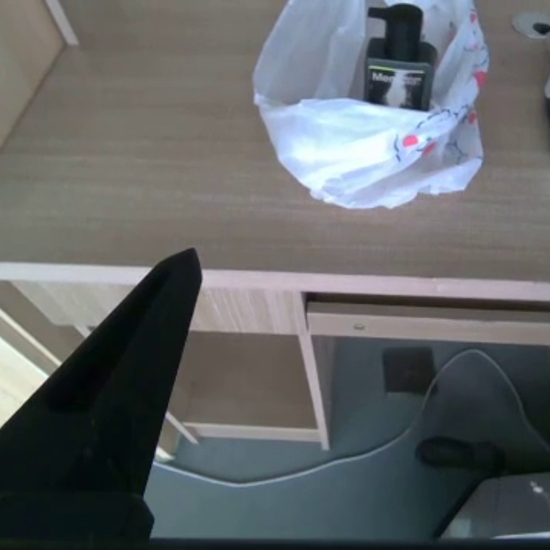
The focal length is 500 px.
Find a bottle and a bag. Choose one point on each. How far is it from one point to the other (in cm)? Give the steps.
Bottle: at (399, 63), depth ≈ 43.9 cm
Bag: at (372, 155), depth ≈ 43.3 cm
Gap across the image ≈ 8.6 cm
Depth gap = 43.9 - 43.3 = 0.6 cm
Distance = √(gap across the image² + depth gap²) = √(8.6² + 0.6²) = 8.6 cm
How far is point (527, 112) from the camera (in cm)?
55.7
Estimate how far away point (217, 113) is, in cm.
55.0
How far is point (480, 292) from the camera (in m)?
0.445
